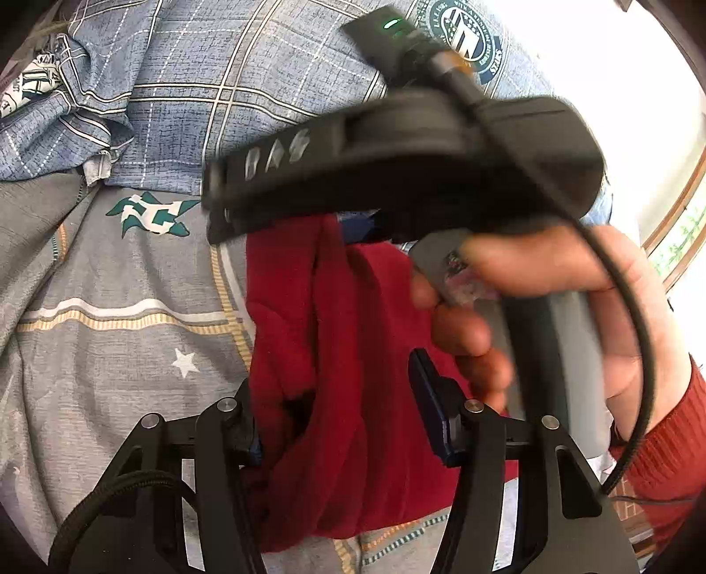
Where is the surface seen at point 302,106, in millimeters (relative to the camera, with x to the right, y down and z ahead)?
(-48, -184, 229)

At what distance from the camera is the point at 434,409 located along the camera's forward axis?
0.249 ft

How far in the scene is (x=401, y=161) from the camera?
0.060 meters

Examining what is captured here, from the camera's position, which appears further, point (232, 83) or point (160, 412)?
point (232, 83)

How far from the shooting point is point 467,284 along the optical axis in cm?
9.0

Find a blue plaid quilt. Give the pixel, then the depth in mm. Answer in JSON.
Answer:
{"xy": [247, 88], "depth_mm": 197}

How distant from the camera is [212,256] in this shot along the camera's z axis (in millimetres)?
195

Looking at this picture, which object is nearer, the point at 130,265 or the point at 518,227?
the point at 518,227

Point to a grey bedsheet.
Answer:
(110, 345)

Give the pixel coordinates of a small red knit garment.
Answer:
[344,353]

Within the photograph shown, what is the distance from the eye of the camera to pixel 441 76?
5.9cm

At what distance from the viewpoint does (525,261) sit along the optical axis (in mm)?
63

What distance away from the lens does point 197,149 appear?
0.721 ft

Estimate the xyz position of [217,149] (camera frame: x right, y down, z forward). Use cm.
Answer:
(-13.2, -13.9, 22.4)

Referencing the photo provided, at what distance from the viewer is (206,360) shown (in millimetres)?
137

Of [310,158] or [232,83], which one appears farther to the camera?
[232,83]

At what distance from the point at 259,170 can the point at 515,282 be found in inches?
3.13

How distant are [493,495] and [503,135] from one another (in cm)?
8.6

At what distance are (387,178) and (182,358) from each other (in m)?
0.140

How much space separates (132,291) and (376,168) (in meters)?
0.170
